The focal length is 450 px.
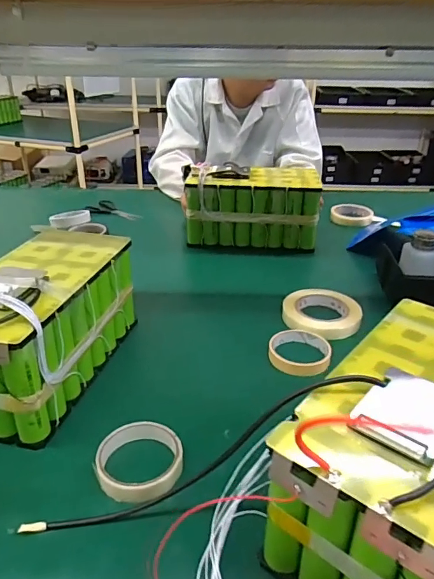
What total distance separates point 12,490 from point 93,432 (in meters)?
0.100

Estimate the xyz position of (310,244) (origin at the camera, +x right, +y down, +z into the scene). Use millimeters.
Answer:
(191, -92, 920)

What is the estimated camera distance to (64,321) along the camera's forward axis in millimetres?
504

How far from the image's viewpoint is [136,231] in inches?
43.75

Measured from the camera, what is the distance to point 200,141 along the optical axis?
4.132ft

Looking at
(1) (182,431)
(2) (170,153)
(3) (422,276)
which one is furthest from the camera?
(2) (170,153)

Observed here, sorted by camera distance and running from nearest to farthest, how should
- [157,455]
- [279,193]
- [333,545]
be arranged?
[333,545]
[157,455]
[279,193]

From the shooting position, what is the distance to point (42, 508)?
42.7 cm

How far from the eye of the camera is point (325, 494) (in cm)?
29.5

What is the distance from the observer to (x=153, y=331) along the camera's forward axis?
0.686 meters

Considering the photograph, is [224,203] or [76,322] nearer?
[76,322]

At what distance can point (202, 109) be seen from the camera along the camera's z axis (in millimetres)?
1220

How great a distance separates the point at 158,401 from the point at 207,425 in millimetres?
72

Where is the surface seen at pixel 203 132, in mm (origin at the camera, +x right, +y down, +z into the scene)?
(-36, -434, 1248)

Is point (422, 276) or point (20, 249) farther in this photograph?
point (422, 276)

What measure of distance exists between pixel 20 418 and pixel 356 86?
2.516 m

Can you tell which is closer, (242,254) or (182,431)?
(182,431)

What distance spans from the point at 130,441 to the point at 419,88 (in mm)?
2526

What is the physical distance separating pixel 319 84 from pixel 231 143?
153.2cm

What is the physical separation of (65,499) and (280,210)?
25.35 inches

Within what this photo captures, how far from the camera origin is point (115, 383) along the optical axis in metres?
0.587

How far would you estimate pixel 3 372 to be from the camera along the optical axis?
0.450m

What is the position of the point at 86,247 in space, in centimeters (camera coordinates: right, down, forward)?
(-17.8, -5.8, 61.6)
